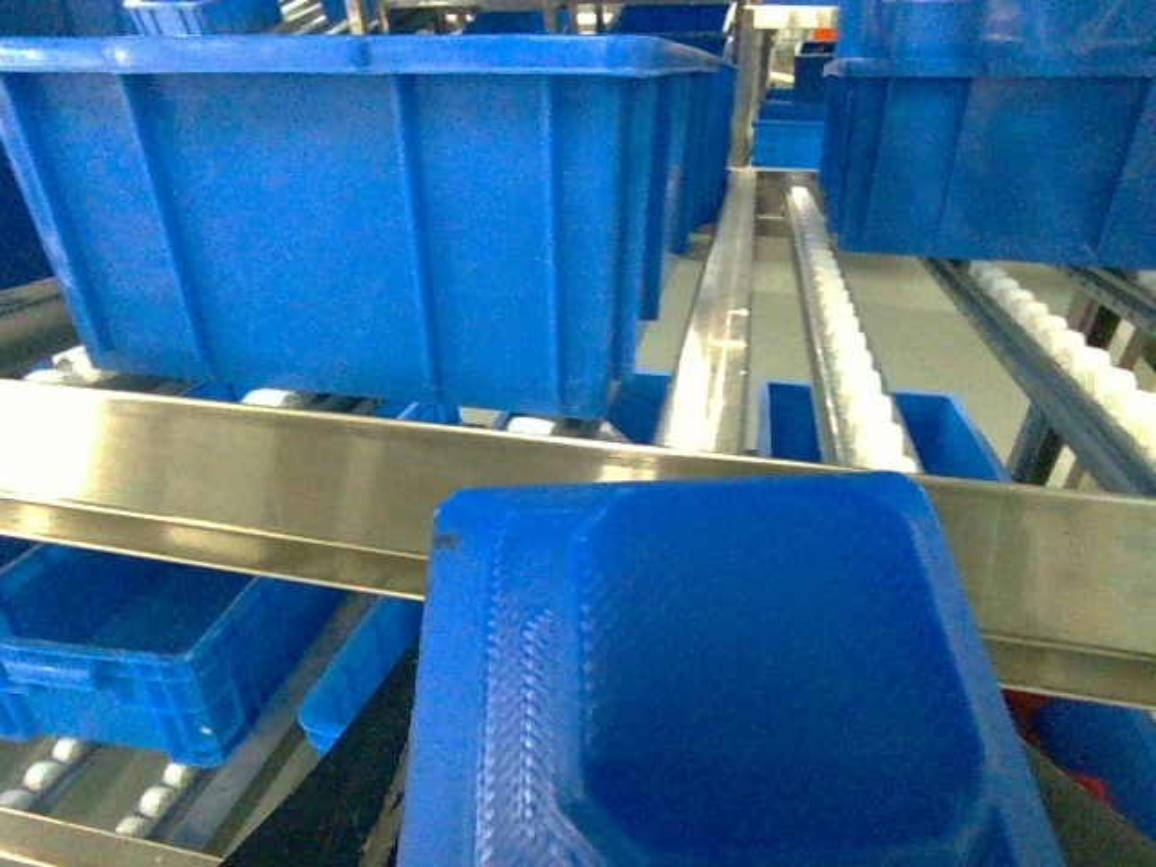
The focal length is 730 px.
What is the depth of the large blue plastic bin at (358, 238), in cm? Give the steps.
Physical span ≈ 15.9 cm
Opposite edges: (358, 38), (358, 394)
Span in the image = 394 - 38 = 356 px
Depth = focal length · physical span / span in the image = 730 · 15.9 / 356 = 32.6 cm
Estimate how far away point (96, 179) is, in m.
0.355
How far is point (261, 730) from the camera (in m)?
0.834
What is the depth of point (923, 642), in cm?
6.2
